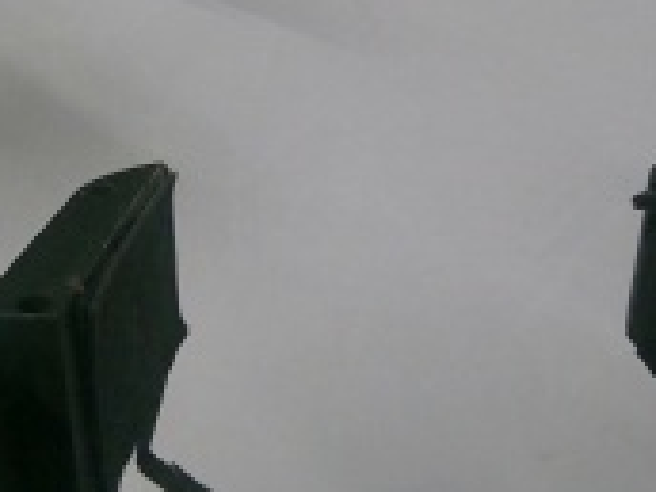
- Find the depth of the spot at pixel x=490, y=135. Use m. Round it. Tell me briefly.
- Roughly 0.27 m from the viewpoint.
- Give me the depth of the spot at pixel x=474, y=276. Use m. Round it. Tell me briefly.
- About 0.23 m from the camera.
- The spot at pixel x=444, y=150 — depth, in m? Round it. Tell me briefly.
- Roughly 0.27 m from the viewpoint.
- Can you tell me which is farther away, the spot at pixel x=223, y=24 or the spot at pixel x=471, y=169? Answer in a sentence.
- The spot at pixel x=223, y=24 is deeper.
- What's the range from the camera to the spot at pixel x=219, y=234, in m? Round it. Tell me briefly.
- Around 0.26 m.
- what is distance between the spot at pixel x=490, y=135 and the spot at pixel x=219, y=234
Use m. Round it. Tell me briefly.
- approx 0.09 m
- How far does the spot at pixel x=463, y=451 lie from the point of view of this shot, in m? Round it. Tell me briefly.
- Roughly 0.20 m.
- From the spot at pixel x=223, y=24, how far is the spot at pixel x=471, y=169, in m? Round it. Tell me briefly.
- Approximately 0.15 m.
